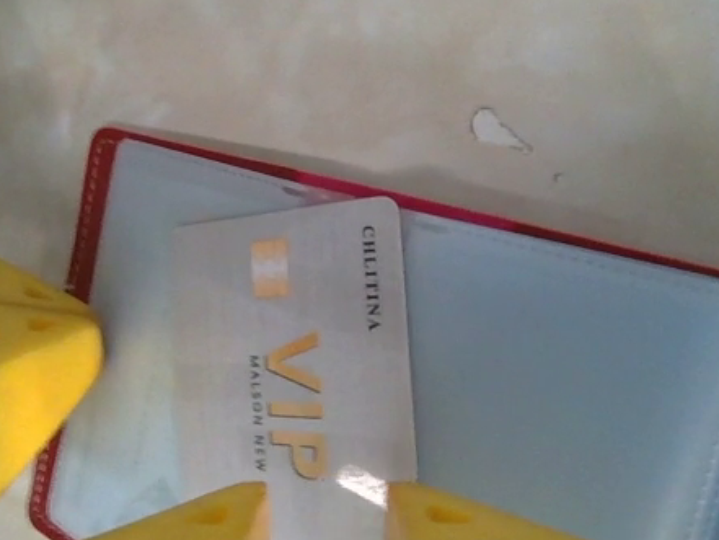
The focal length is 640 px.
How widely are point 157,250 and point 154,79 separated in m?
0.041

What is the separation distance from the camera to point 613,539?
10.0 cm

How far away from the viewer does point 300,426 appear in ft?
0.402

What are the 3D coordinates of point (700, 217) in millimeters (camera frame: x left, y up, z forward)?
(-54, 8, 104)

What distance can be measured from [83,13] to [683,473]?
0.158 metres

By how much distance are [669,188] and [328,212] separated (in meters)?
0.057

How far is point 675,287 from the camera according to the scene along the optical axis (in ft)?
0.322

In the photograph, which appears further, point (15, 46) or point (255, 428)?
point (15, 46)

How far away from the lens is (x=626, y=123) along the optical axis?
0.107 m

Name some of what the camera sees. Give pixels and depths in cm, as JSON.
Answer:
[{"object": "silver VIP credit card", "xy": [325, 312], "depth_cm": 12.0}]

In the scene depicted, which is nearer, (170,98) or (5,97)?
(170,98)

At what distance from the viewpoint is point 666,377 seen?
98mm

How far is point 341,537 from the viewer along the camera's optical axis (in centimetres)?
11.9

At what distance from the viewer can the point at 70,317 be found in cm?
13.4

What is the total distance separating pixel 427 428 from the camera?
4.48 inches

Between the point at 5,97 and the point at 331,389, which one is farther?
the point at 5,97

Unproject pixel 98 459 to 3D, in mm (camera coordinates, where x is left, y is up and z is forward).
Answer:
(61, -44, 146)

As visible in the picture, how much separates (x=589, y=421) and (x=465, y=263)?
0.032 meters
